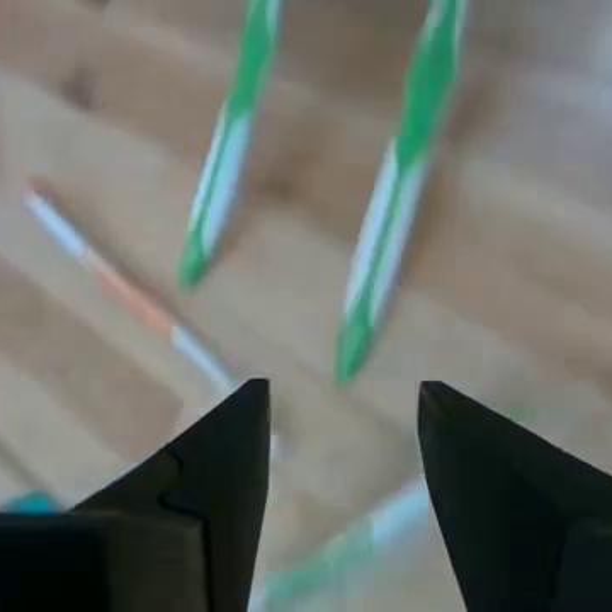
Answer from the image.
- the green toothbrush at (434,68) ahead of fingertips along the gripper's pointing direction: 3.4 inches.
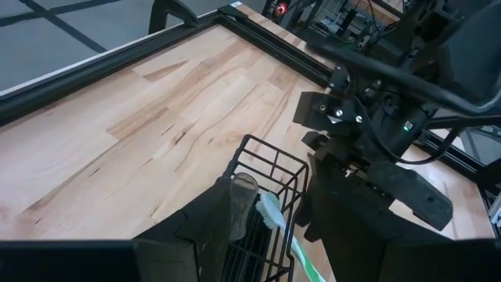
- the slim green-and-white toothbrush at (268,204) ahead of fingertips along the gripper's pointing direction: 4.8 inches.
